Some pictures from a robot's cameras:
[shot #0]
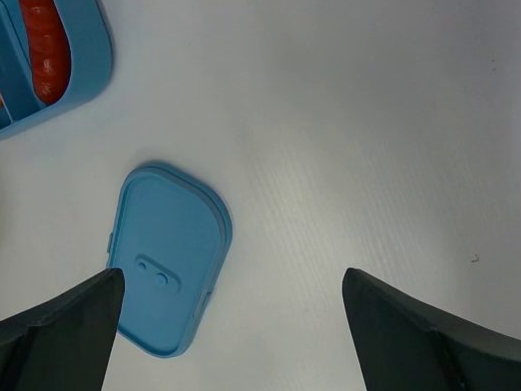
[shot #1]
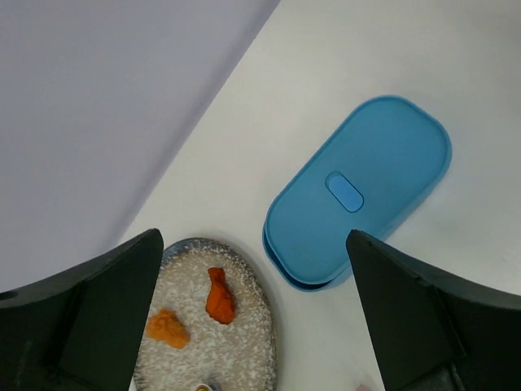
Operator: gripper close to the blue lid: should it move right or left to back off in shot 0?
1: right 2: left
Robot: 1
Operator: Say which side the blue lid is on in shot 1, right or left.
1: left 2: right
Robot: 2
